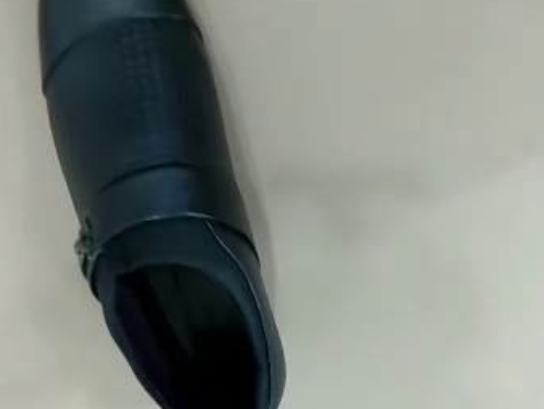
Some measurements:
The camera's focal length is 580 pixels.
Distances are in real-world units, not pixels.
Tell me the distance between the spot at (509, 240) and the spot at (324, 142). Reply in plain English.
Answer: They're about 12.8 centimetres apart.
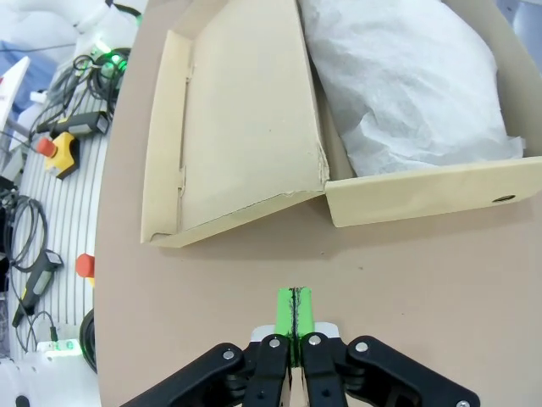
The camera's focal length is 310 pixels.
Tell me the distance between the spot at (481, 355) and the spot at (119, 135). Reply in plain English.
Answer: They're about 54.7 centimetres apart.
